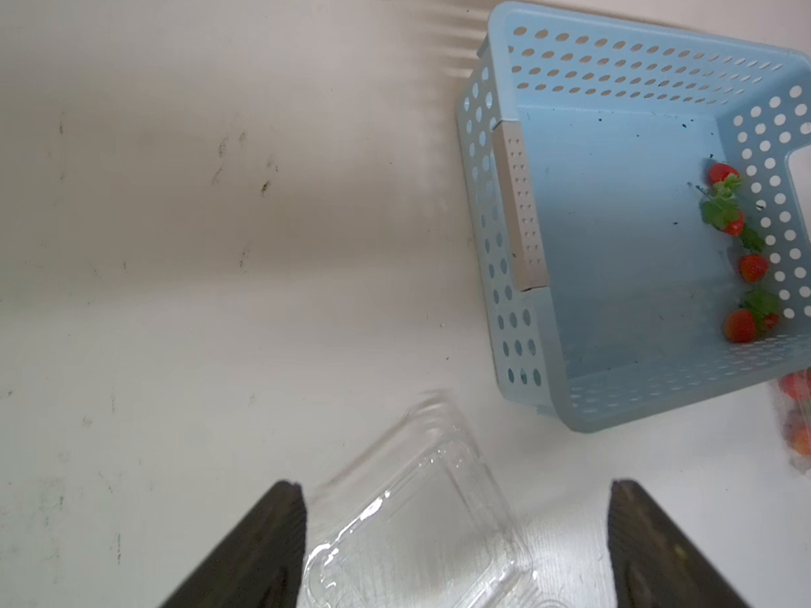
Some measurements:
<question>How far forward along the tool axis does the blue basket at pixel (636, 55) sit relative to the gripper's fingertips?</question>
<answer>0.265 metres in the pointing direction.</answer>
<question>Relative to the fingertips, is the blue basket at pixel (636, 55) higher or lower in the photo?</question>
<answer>In the photo, the blue basket at pixel (636, 55) appears higher than the fingertips.</answer>
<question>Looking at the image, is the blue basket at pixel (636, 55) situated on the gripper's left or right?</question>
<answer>Should be right.</answer>
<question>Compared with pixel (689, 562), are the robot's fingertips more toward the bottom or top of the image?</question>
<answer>The robot's fingertips are closer to the top edge than pixel (689, 562).</answer>
